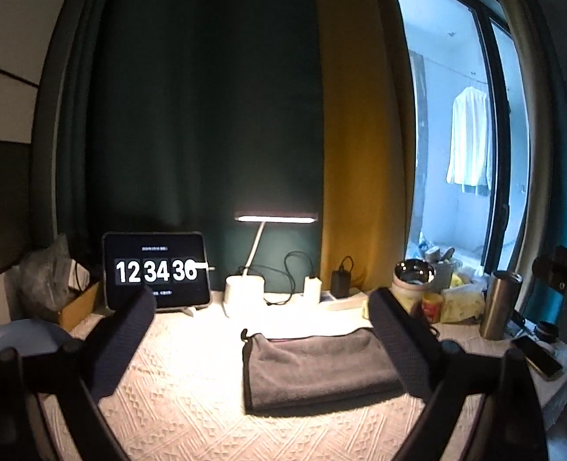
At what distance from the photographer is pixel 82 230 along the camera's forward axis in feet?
1.780

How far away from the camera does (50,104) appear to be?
39.3cm

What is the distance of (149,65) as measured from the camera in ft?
1.650

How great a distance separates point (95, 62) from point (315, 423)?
0.878m

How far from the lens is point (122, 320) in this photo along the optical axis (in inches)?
3.01

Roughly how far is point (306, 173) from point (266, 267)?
0.257m

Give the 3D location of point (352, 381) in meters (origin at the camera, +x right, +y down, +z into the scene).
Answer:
(0.113, 0.240, 0.368)

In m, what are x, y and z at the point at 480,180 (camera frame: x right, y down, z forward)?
(1.489, -0.341, 1.586)

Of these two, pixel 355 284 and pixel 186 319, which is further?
pixel 355 284

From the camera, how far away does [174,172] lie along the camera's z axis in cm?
59.5

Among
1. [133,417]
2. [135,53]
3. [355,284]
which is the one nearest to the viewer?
[133,417]

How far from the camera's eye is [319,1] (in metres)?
0.533

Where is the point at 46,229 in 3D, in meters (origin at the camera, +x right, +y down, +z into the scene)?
(-0.559, 0.008, 0.451)

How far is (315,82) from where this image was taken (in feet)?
1.942

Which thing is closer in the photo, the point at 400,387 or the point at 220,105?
the point at 400,387

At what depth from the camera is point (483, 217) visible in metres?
1.848

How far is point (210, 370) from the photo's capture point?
0.396 m

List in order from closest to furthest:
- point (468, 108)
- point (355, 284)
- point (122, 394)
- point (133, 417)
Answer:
point (133, 417)
point (122, 394)
point (355, 284)
point (468, 108)

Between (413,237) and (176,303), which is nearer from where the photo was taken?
(176,303)

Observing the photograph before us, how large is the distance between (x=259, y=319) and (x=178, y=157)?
1.403 ft

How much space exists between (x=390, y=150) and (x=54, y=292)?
82.0 cm

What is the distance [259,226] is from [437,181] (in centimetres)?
229.9

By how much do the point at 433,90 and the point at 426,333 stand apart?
281.3 cm
